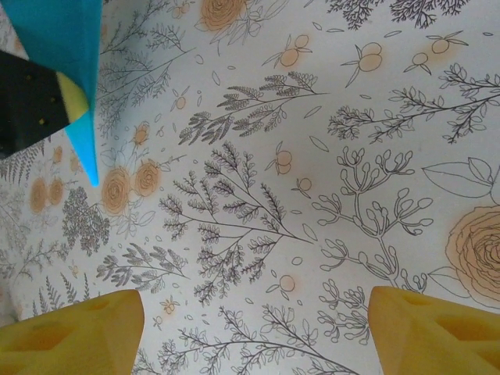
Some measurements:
Tell me how to nudge the arm so it's aiming right at the teal paper @ (58, 31). Report lengths in cm. Answer in a sentence.
Getting the TCP in line with the teal paper @ (58, 31) takes 13.5 centimeters left and 8.1 centimeters up.

Does the TCP fall short of the teal paper @ (58, 31) after 40 centimeters along its heading? (Y/N)
N

